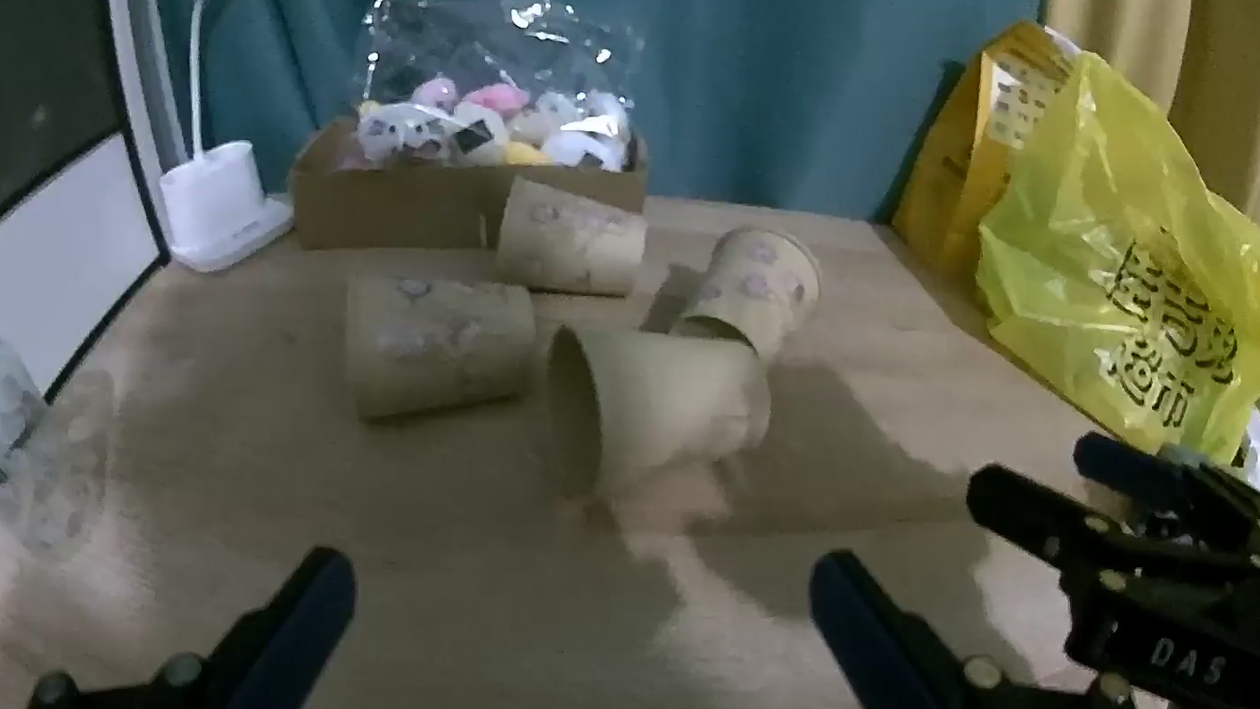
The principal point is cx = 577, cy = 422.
Give the 3D coordinates of the white desk lamp relative to the camera origin, in millimetres, with the axis convention x right, y down, z forward. (-295, -156, 364)
Assuming the axes x right, y down, z forward, what is the location of the plain brown paper cup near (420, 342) in millimetres relative to the camera? (-68, -27, 225)
